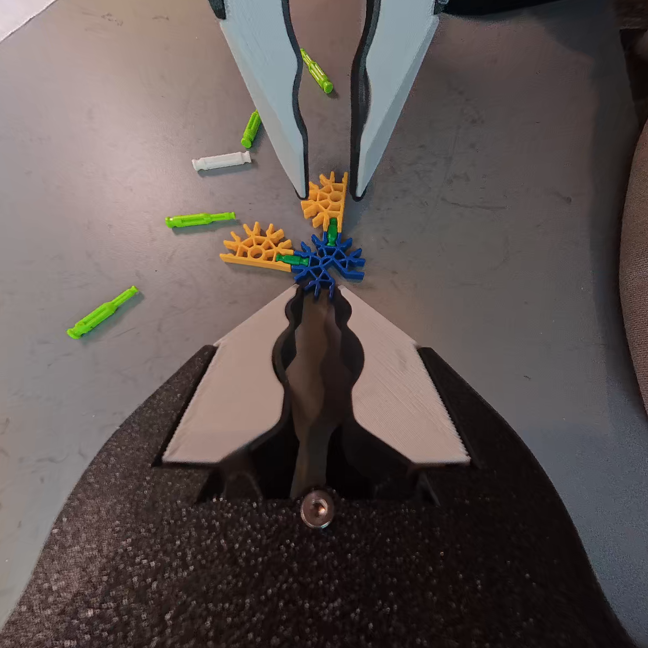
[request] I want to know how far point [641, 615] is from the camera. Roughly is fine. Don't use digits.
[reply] Five inches.
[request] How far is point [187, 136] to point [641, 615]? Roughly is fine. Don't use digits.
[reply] Thirteen inches.
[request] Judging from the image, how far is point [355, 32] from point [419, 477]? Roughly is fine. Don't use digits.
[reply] Eleven inches.
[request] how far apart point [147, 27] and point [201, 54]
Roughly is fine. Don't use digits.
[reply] Two inches.
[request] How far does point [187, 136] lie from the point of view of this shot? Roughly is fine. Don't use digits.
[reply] Seven inches.
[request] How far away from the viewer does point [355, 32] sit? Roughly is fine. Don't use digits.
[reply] Eight inches.
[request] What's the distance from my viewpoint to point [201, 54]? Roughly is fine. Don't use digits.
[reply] Eight inches.
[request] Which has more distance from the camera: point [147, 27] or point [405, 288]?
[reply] Point [147, 27].
